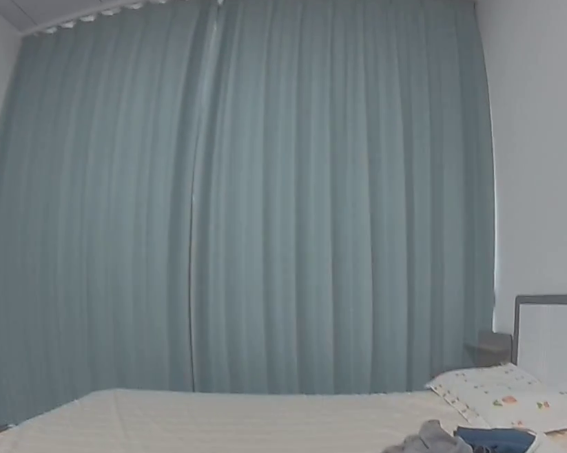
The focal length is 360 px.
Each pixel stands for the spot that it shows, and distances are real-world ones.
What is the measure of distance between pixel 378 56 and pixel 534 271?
5.123 ft

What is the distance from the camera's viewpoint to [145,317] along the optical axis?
197.8cm

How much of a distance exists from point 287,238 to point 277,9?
1530mm

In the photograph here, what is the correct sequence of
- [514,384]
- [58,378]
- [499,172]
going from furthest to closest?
1. [58,378]
2. [499,172]
3. [514,384]

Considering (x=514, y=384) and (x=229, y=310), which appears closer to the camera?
(x=514, y=384)

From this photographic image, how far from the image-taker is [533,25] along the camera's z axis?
56.50 inches

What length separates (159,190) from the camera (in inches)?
83.34

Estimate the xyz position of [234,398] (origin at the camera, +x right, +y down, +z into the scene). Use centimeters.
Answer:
(-23.7, 73.1, 145.0)

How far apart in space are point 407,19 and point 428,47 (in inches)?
10.00

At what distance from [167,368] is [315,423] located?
1122 mm

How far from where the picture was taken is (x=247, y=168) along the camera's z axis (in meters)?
2.08

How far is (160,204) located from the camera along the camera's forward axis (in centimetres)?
209.8

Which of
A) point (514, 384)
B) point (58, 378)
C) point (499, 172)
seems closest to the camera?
point (514, 384)

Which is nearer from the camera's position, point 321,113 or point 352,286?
point 352,286

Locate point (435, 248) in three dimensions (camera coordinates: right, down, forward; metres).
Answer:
(0.829, 0.098, 1.863)

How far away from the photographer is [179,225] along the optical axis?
205.6 cm

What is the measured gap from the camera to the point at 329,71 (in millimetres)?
2152

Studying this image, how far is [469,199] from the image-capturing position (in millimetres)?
1899

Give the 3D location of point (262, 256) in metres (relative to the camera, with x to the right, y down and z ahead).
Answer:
(-0.113, 0.158, 1.961)

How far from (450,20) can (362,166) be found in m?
1.25

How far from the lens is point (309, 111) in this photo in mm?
2107

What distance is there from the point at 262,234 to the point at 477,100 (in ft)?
4.97

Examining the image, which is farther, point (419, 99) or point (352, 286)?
point (419, 99)
